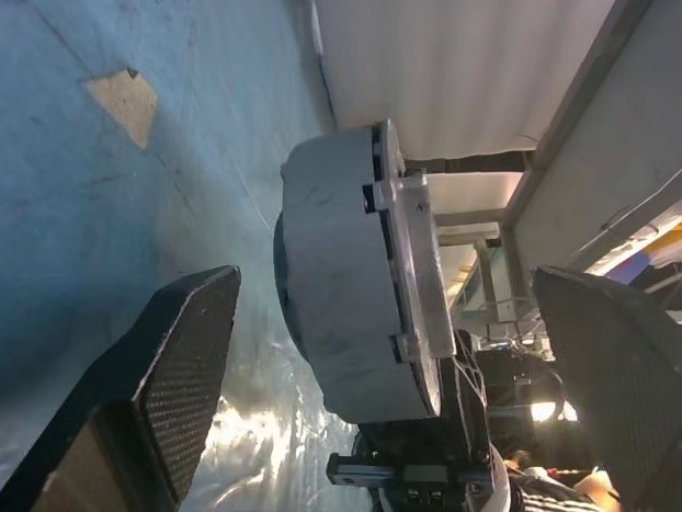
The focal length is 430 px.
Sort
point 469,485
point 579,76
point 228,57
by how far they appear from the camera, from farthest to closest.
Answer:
point 579,76, point 228,57, point 469,485

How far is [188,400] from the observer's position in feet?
0.242

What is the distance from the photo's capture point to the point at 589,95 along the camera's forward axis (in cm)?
61.9

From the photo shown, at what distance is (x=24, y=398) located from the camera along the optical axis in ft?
0.263

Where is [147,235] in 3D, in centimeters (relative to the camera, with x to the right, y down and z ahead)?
(-5.8, -0.6, 12.9)

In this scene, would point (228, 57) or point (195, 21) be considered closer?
point (195, 21)

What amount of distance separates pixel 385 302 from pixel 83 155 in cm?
8.2

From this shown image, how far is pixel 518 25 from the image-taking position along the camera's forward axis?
2.068ft

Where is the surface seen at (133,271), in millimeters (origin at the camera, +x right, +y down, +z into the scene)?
(-58, 4, 119)

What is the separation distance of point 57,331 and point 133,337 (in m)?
0.036

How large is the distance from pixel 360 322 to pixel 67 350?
2.56 inches

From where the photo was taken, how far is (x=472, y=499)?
0.588 feet

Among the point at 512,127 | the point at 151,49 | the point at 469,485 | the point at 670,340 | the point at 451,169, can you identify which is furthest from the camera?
the point at 451,169

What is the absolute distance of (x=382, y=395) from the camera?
117 millimetres

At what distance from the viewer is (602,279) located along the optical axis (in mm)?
82

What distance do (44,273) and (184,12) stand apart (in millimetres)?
138

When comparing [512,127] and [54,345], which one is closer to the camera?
[54,345]

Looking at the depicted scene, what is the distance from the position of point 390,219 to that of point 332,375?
0.045 meters

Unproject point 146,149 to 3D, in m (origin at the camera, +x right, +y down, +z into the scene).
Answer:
(-0.061, -0.033, 0.135)

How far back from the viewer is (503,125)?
82.1 cm

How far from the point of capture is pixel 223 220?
196mm

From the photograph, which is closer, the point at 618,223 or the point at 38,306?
the point at 38,306

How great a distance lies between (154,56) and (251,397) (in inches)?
5.94
